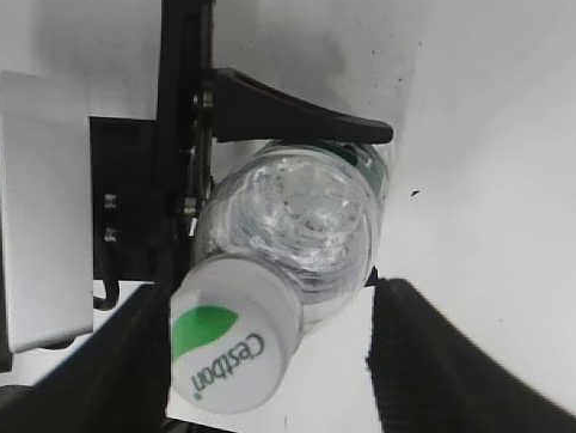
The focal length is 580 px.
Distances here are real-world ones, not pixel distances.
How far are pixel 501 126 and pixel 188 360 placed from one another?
191 millimetres

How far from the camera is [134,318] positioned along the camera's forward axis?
0.325 feet

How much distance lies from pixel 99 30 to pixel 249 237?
0.532ft

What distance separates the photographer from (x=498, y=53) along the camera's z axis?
252mm

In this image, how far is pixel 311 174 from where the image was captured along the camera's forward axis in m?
0.19

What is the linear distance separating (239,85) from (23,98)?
3.21 inches

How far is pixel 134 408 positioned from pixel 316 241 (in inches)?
4.05

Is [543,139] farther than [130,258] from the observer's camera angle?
Yes

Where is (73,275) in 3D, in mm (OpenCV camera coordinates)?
(-56, 15, 154)

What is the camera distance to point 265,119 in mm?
210

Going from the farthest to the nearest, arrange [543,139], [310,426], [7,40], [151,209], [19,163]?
1. [310,426]
2. [7,40]
3. [543,139]
4. [151,209]
5. [19,163]

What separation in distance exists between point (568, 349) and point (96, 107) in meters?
0.27

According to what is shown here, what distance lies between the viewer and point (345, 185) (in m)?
0.20

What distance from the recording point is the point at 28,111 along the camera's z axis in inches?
5.53

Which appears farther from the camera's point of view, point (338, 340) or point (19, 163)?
point (338, 340)

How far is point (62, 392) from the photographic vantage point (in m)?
0.08

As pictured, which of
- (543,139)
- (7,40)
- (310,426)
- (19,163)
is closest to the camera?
(19,163)

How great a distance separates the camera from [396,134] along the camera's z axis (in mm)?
275

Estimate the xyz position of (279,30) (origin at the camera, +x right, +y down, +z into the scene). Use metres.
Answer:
(-0.004, -0.086, 0.270)

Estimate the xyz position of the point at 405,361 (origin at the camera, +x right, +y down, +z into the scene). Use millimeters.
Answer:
(19, 24, 97)

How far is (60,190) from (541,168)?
20.9 cm

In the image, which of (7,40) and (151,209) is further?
(7,40)

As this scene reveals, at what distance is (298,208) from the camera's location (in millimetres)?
190
